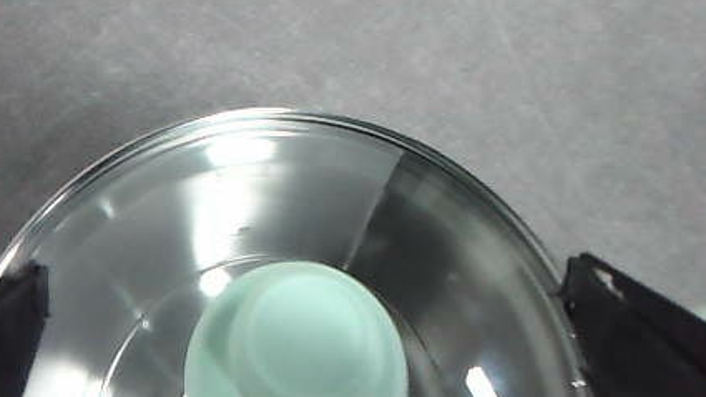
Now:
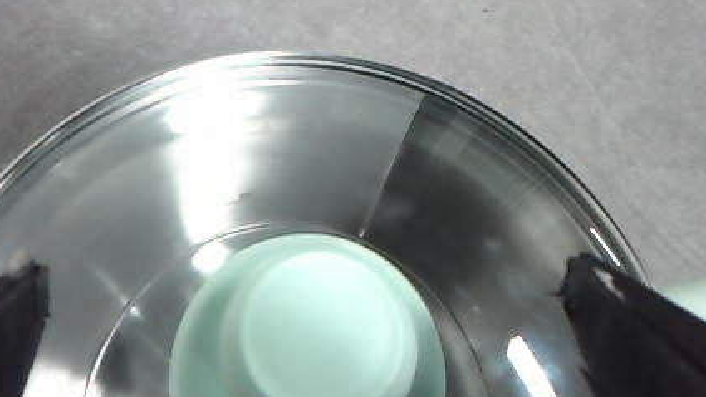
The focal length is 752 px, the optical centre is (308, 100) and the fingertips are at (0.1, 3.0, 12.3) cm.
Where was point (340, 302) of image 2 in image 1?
[327, 313]
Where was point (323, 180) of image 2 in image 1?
[313, 218]
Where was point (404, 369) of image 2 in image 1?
[376, 368]
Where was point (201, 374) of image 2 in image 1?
[211, 367]
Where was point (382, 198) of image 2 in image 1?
[365, 236]
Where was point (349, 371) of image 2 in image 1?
[333, 367]
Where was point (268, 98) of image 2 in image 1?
[269, 147]
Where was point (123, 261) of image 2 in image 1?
[140, 280]
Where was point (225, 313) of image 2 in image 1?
[233, 317]
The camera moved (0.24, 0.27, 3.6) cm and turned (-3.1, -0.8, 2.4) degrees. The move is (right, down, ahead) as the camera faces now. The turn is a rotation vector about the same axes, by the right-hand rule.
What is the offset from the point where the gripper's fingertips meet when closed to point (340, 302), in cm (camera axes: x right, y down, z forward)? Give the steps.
Same point in image 1: (327, 313)
Lens distortion: small
Without the rotation = (327, 313) rotated by (3.1, 0.8, -2.4) degrees = (345, 269)
Parallax in y = 269 - 302 = -33 px
Pixels from centre = 269 - 100 = 169 px
Depth = (focal length * move down - pixels from centre * move ahead) / parallax = (752 * 0.27 - 169 * 3.6) / (-33) = (203.04 - 608.4) / (-33) = -405.36 / (-33) = 12.3 cm
Right of the camera = (x - centre x) * depth / focal length = (340 - 308) * 12.3 / 752 = 0.5 cm
Down from the camera = (y - centre y) * depth / focal length = (302 - 100) * 12.3 / 752 = 3.3 cm
Offset = (right, down, depth) - fingertips = (0.5, 3.3, 12.3) - (0.1, 3.0, 12.3) = (0.4, 0.3, 0.0) cm
Is that point where the fingertips would close? yes
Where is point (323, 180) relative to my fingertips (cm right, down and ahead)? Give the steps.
Same point in image 1: (313, 218)
Lens distortion: small
Without the rotation = (313, 218) rotated by (3.1, 0.8, -2.4) degrees = (327, 176)
Parallax in x = 327 - 323 = 4 px, too small to triangulate
Depth by eye ≈ 20.7 cm
Right of the camera = (x - centre x) * depth / focal length = (323 - 308) * 20.7 / 752 = 0.4 cm
Down from the camera = (y - centre y) * depth / focal length = (180 - 100) * 20.7 / 752 = 2.2 cm
Offset = (right, down, depth) - fingertips = (0.4, 2.2, 20.7) - (0.1, 3.0, 12.3) = (0.3, -0.8, 8.4) cm
Is that point where the fingertips would close? no
